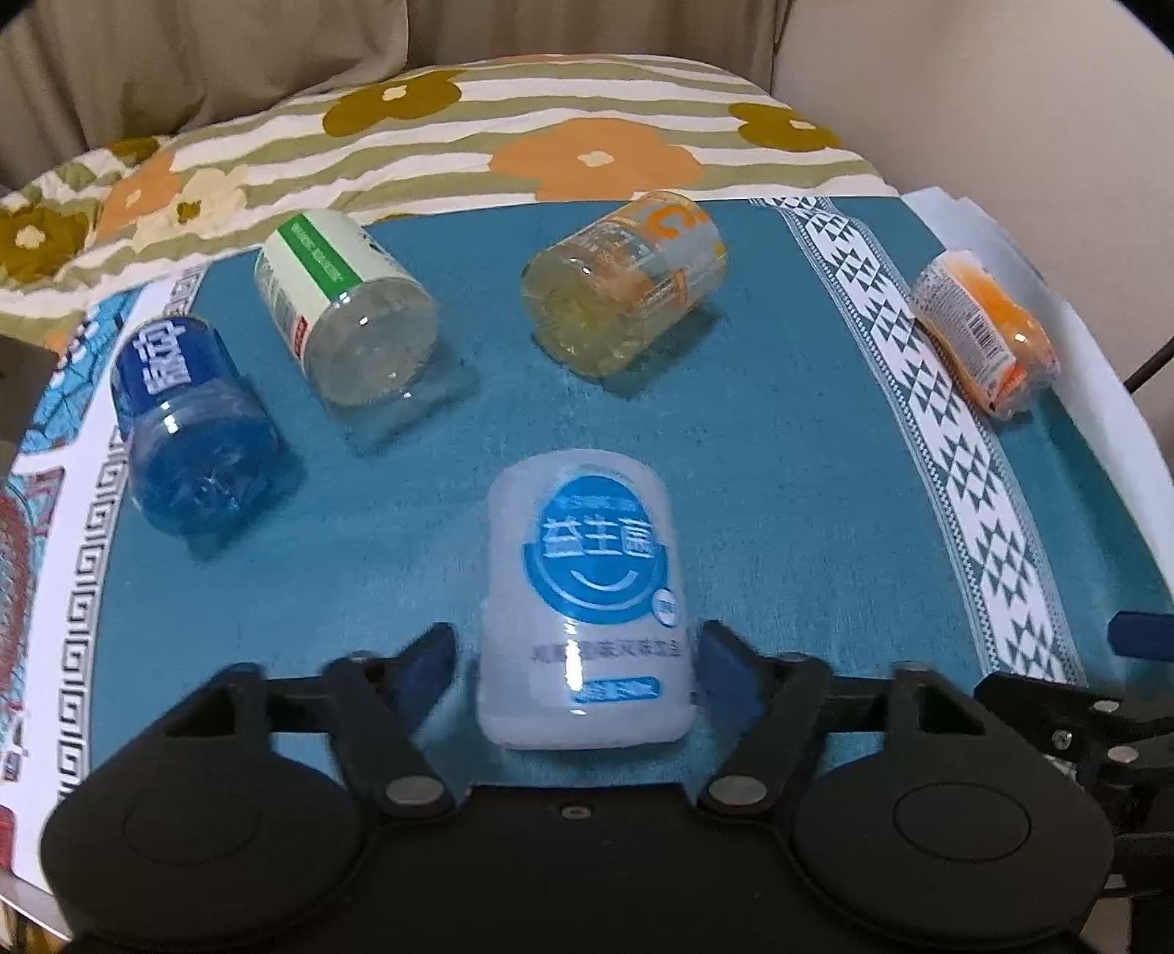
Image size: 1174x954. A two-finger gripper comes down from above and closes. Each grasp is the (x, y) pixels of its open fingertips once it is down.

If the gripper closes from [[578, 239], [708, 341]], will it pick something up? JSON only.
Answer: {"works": true}

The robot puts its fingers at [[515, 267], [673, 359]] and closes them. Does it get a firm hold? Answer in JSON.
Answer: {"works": true}

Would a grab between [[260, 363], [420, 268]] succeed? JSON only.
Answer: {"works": true}

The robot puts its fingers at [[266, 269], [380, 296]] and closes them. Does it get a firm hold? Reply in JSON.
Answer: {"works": false, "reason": "finger_hits_object"}

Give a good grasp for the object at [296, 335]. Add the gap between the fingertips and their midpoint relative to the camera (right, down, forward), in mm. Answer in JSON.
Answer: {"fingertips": [[260, 349], [407, 264]], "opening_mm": 78, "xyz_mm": [-109, -92, 217]}

